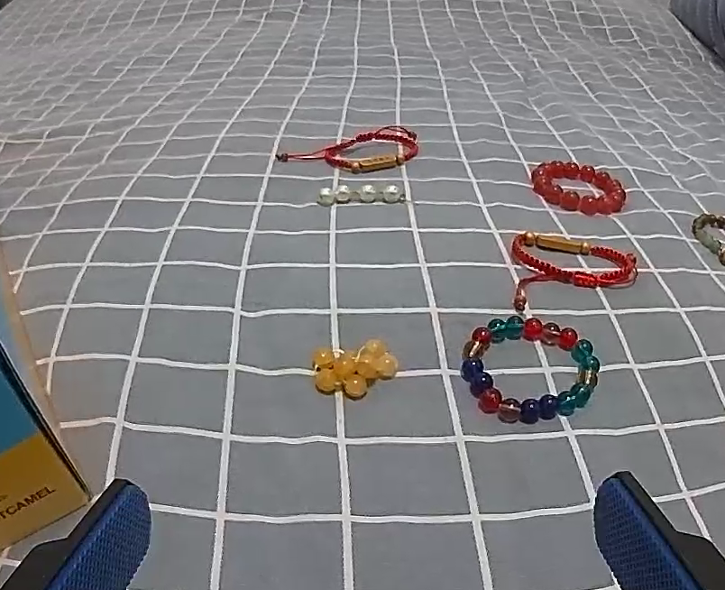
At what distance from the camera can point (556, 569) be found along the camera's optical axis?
0.177 m

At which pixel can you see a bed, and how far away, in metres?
(376, 41), 0.708 metres

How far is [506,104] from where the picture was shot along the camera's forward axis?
0.541 meters

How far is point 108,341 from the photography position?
25.8 centimetres

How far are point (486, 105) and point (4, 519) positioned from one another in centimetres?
53.1

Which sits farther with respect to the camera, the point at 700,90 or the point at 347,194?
the point at 700,90

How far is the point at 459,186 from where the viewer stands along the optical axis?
388mm

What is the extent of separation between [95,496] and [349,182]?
272 mm

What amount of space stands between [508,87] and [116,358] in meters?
0.516

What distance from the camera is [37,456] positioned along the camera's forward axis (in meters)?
0.166

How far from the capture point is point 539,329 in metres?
0.264

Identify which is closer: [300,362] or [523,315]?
[300,362]

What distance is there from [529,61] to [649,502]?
716 millimetres

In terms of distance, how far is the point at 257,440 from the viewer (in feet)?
0.734

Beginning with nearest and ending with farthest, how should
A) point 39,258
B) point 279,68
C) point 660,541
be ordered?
point 660,541 < point 39,258 < point 279,68

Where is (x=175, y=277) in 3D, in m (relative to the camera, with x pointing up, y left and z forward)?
(0.011, 0.104, 0.297)

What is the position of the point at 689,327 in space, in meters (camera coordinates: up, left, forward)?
(-0.016, -0.186, 0.277)

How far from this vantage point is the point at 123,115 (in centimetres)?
51.3
